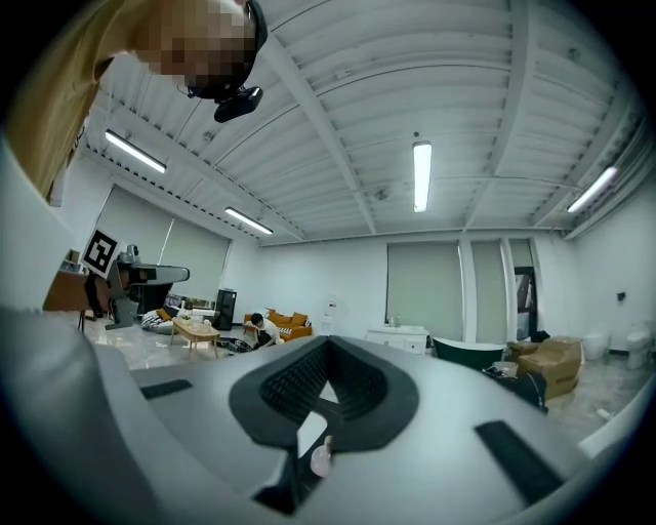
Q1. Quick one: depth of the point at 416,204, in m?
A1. Somewhere near 1.856 metres.

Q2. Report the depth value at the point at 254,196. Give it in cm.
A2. Roughly 260.1 centimetres.

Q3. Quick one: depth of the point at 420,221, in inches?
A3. Its depth is about 108.9 inches.

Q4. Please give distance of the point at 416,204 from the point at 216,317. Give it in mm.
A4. Somewhere around 4890 millimetres.

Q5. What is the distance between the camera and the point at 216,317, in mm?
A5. It's roughly 3414 millimetres from the lens.

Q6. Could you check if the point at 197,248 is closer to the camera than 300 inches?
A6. yep

